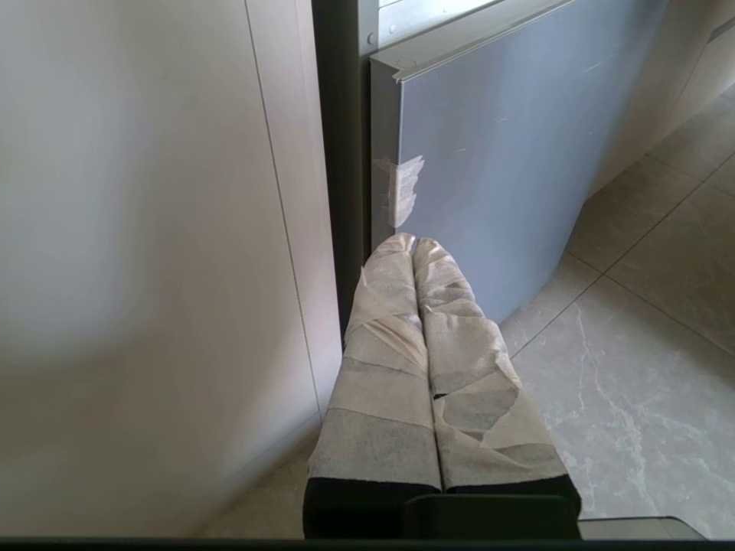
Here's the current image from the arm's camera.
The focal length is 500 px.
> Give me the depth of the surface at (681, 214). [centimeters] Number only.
149.2
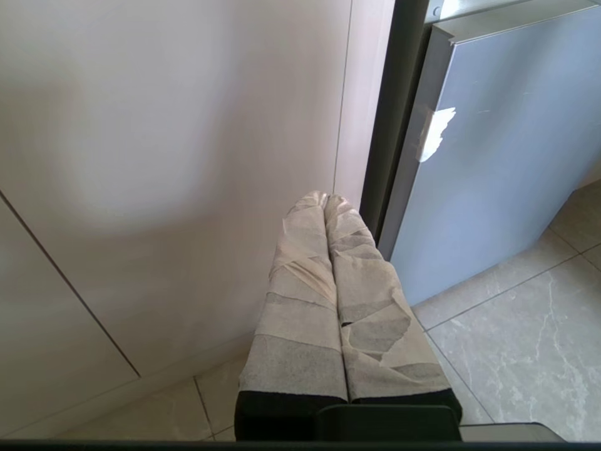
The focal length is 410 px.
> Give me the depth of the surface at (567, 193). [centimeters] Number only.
108.7
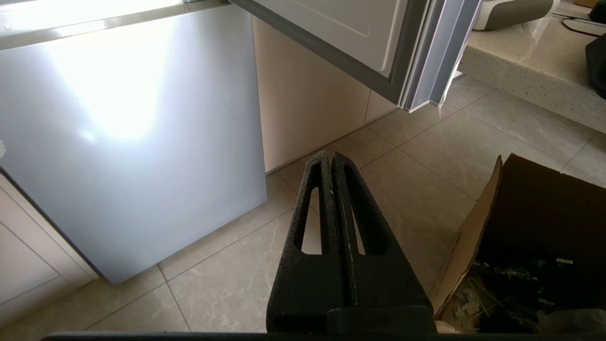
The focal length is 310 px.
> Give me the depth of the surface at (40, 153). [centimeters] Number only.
64.9
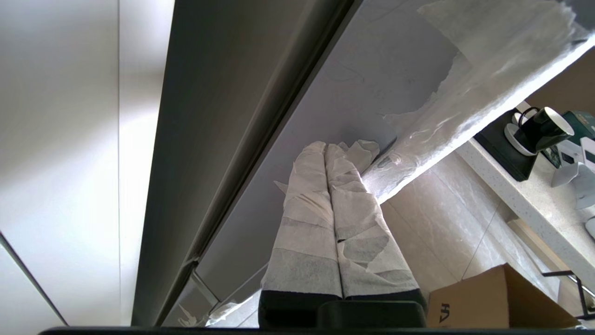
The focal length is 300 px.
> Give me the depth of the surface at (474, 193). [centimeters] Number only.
213.1
